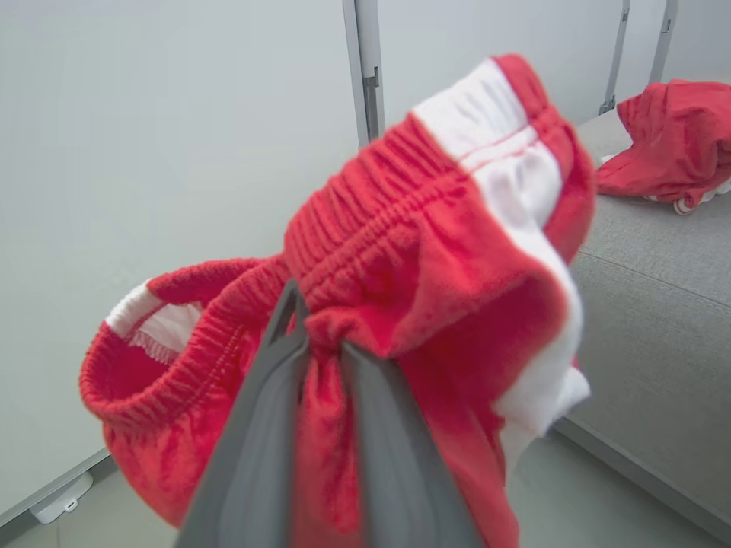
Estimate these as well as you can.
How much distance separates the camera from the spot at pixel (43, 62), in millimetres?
360
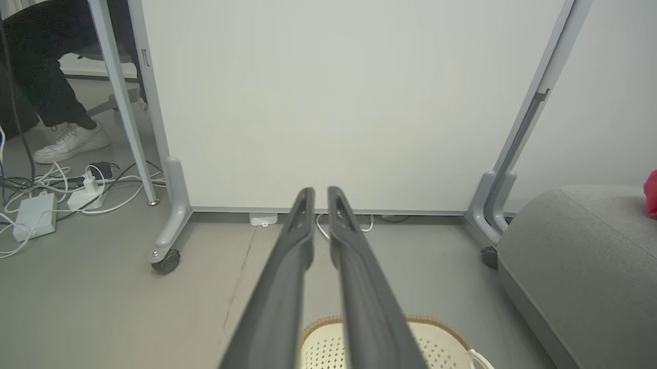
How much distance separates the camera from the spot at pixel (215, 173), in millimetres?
717
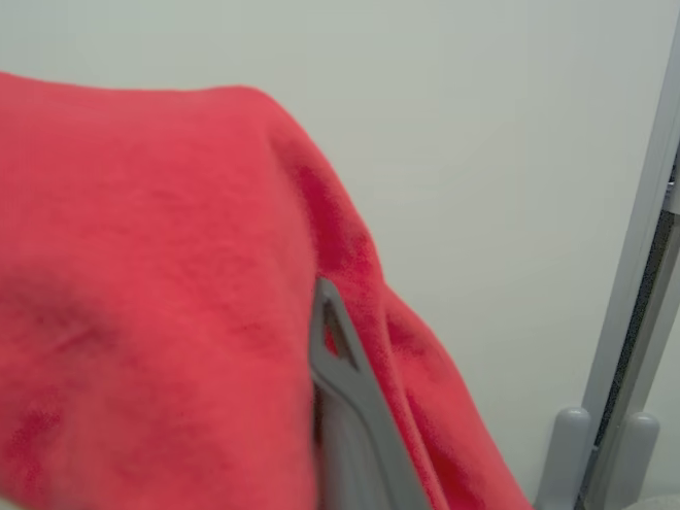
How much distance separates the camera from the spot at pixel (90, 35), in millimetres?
528
